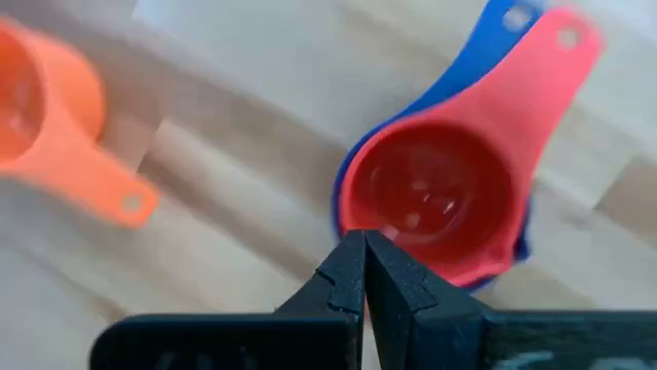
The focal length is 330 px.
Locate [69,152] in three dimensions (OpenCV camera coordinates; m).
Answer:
(-0.139, -0.017, 0.173)

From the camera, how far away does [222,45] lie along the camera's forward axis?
201 mm

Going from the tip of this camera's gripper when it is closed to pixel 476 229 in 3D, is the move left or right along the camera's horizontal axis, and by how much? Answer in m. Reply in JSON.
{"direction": "right", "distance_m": 0.058}

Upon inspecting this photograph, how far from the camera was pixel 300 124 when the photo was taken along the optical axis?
0.661 feet

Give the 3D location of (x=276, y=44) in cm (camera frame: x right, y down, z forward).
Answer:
(-3.4, -8.4, 19.7)

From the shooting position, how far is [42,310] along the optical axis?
0.24 m

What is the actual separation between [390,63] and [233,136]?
0.10m

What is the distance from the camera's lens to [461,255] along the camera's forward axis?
0.522 feet

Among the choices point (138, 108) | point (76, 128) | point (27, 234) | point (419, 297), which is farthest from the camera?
point (27, 234)

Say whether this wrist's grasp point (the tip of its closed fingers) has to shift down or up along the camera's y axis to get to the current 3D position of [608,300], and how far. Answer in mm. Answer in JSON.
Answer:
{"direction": "down", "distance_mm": 48}

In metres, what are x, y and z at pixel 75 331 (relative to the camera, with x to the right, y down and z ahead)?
(-0.189, 0.106, 0.240)

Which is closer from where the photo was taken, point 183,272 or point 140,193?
point 140,193

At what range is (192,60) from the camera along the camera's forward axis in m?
0.20

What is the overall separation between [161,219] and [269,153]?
0.09m

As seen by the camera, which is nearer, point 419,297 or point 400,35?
point 419,297

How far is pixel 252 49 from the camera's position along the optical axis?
0.654ft

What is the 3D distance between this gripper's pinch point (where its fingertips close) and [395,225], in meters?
0.07

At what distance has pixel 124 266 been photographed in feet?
0.75

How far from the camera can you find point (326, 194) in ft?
0.67

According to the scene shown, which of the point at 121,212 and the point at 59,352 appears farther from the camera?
the point at 59,352

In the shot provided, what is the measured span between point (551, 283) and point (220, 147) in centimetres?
21.7

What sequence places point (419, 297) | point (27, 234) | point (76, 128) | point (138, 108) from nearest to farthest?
point (419, 297) < point (76, 128) < point (138, 108) < point (27, 234)

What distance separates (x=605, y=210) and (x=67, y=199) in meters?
0.34

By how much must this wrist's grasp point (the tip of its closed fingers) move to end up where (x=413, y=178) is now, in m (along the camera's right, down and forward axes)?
(0.030, -0.022, 0.062)

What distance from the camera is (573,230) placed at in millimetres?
190

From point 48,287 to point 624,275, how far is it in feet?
1.24

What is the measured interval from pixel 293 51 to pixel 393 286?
0.541 feet
